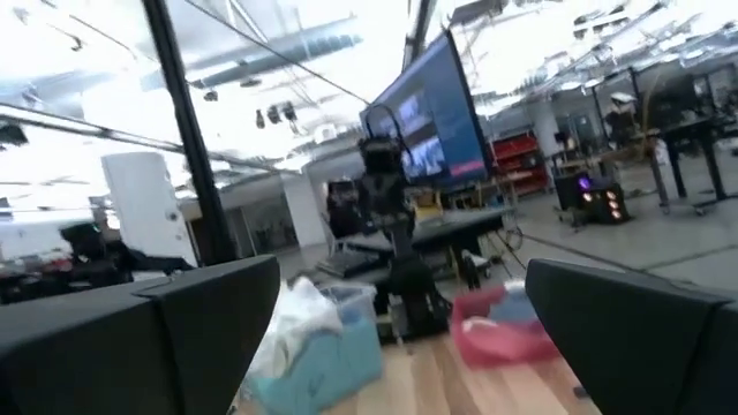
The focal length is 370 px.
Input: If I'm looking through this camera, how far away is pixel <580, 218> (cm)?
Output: 537.8
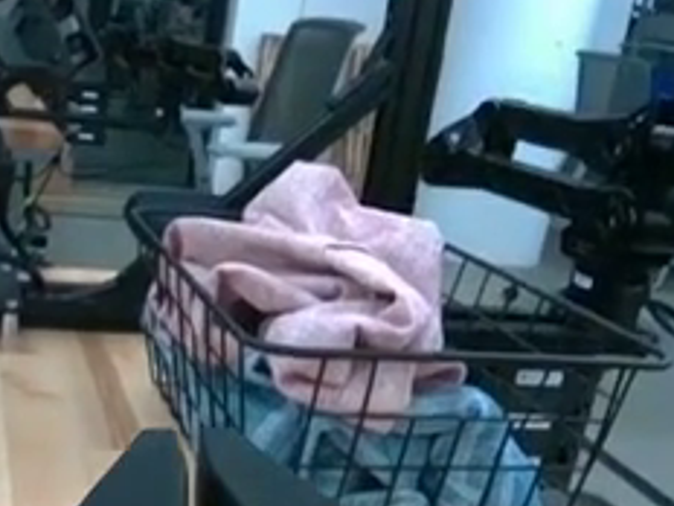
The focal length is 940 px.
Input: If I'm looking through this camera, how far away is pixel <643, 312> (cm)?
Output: 95.1
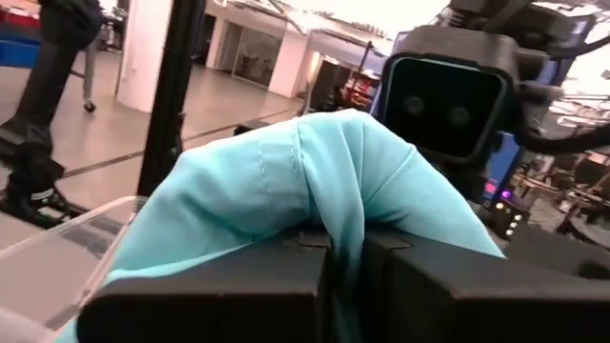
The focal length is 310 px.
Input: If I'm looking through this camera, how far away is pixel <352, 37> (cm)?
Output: 417.4
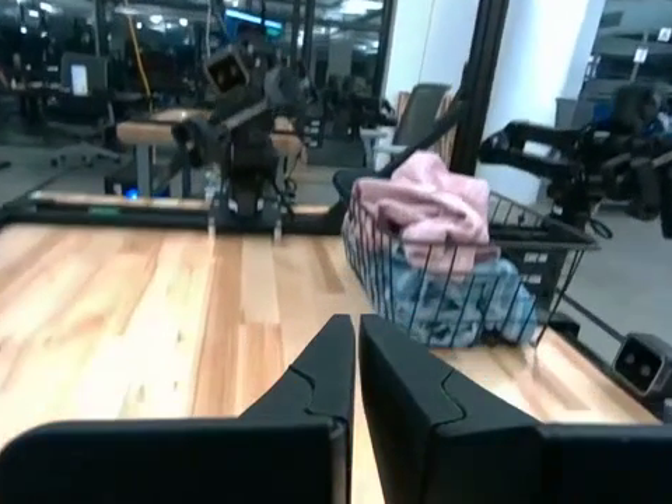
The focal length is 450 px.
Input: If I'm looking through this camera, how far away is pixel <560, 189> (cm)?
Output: 85.7
